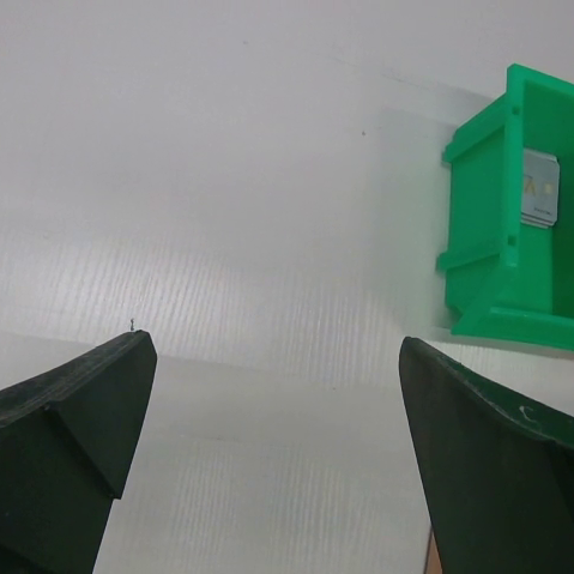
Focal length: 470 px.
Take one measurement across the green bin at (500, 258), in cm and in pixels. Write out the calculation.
Physical size: about 18.4 cm
Edges: (550, 345), (565, 82)
Size in pixels = sqrt((565 - 550)^2 + (345 - 82)^2) = 263 px
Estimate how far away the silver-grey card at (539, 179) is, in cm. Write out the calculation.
Physical size: about 6.1 cm
Edges: (538, 225), (541, 153)
Size in pixels = sqrt((541 - 538)^2 + (225 - 153)^2) = 72 px
Distance from the camera = focal length * physical size / size in pixels = 470 * 6.1 / 72 = 39.8 cm
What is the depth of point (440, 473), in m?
0.106
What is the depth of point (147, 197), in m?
0.310
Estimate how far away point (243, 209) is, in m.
0.326
